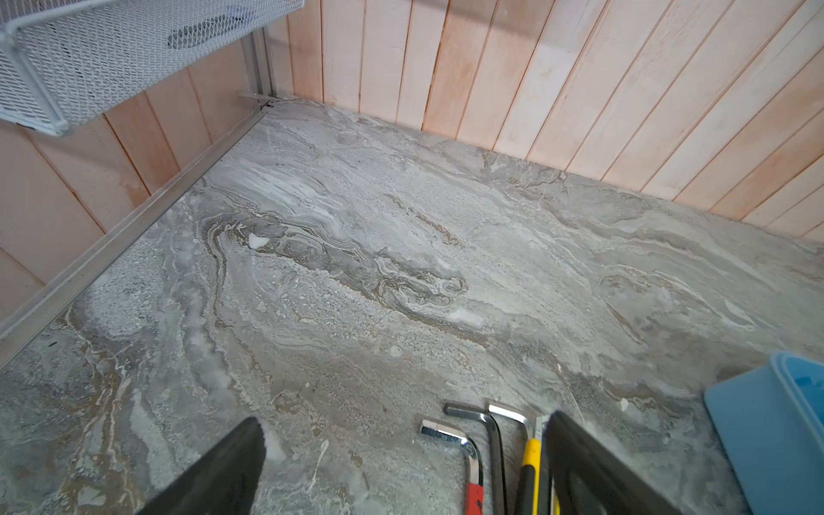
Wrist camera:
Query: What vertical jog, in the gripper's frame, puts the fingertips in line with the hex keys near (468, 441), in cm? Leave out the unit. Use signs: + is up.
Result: -12.6
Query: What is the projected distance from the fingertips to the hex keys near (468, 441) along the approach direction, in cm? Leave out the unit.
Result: 8.1
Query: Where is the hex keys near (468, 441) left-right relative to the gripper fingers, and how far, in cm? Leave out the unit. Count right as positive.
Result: 5.1
